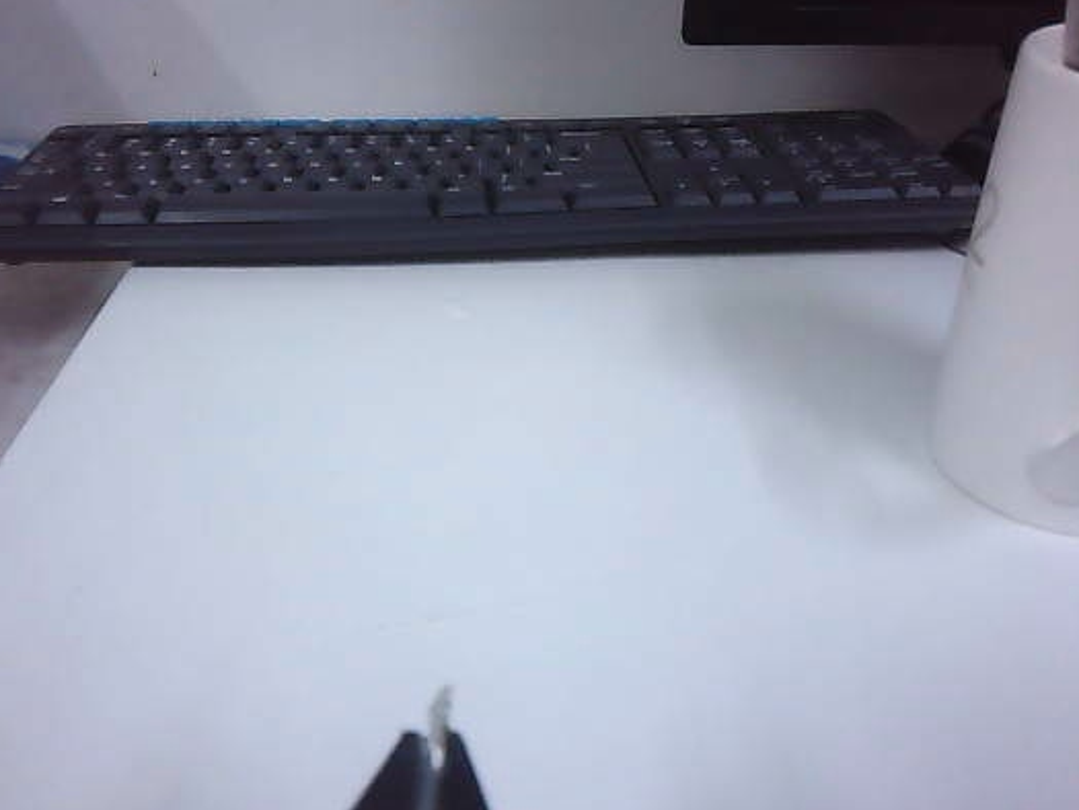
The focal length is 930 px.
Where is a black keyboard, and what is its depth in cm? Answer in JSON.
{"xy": [469, 183], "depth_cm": 41.2}
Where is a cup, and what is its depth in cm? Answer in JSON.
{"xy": [1067, 286], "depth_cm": 23.9}
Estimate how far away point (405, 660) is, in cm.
22.3
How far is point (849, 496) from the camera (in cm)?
27.8
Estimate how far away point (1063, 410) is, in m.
0.249
